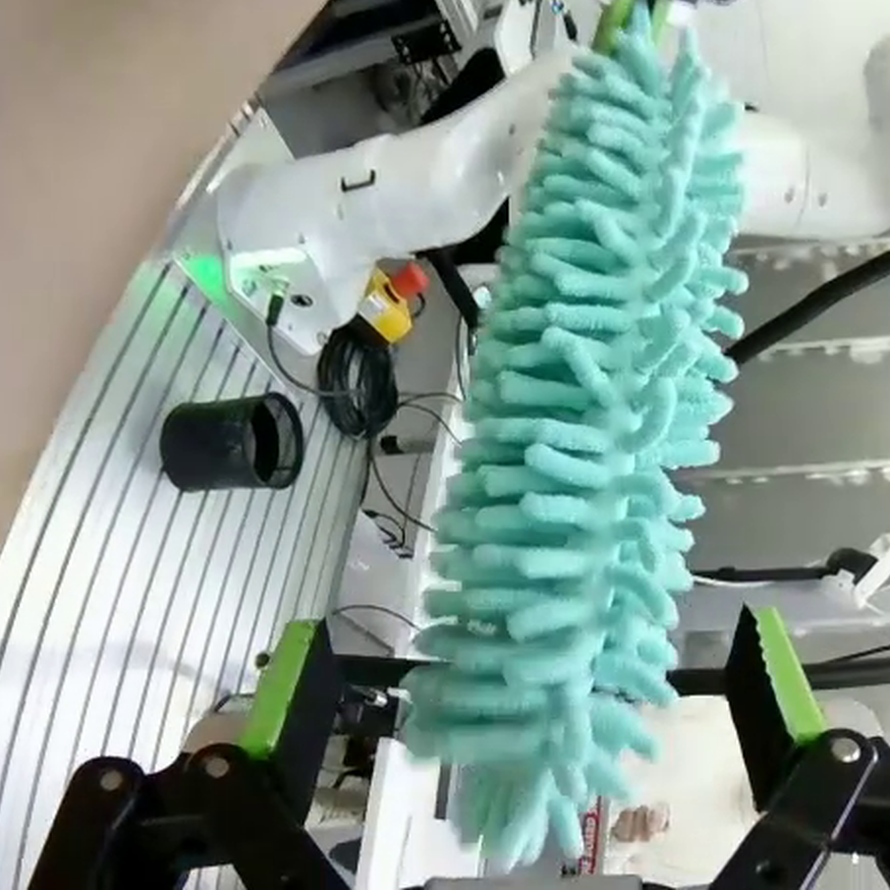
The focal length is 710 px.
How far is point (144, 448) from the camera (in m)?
0.555
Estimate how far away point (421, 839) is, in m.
0.687
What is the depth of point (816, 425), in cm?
245.3
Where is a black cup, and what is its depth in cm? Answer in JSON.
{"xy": [236, 443], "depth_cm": 55.7}
